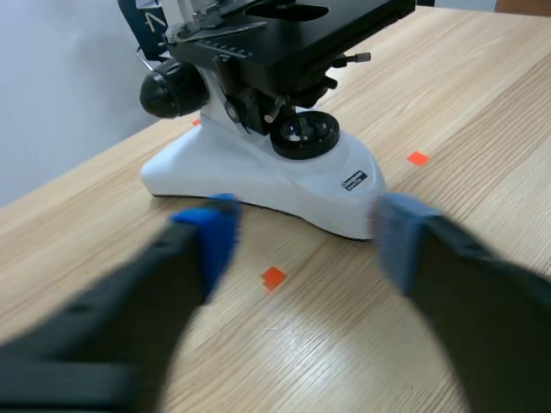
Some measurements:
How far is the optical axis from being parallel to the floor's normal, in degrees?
46

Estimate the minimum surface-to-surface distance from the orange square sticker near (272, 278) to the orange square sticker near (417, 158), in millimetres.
197

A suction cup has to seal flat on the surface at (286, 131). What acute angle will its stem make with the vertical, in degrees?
5

